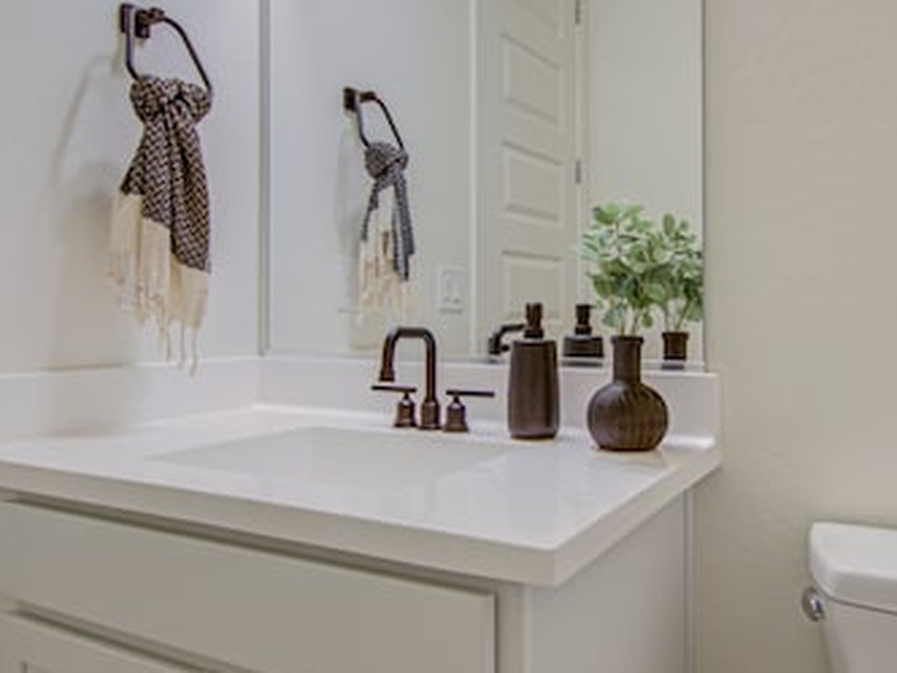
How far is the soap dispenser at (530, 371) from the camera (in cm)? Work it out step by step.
Edges: (533, 302), (533, 441)
Real size ≈ 21.3 cm
Size in the image = 441 - 302 = 139 px
Focal length ≈ 780 px
Distance = focal length · real size / size in the image = 780 · 21.3 / 139 = 119.5 cm
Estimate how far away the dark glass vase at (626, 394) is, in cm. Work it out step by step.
Edges: (627, 334), (627, 453)
Real size ≈ 16.6 cm
Size in the image = 453 - 334 = 119 px
Distance = focal length · real size / size in the image = 780 · 16.6 / 119 = 108.8 cm
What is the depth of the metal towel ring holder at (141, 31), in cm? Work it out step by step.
Edges: (118, 5), (212, 96)
Real size ≈ 22.4 cm
Size in the image = √((212 - 118)² + (96 - 5)²) = 131 px
Distance = focal length · real size / size in the image = 780 · 22.4 / 131 = 133.4 cm
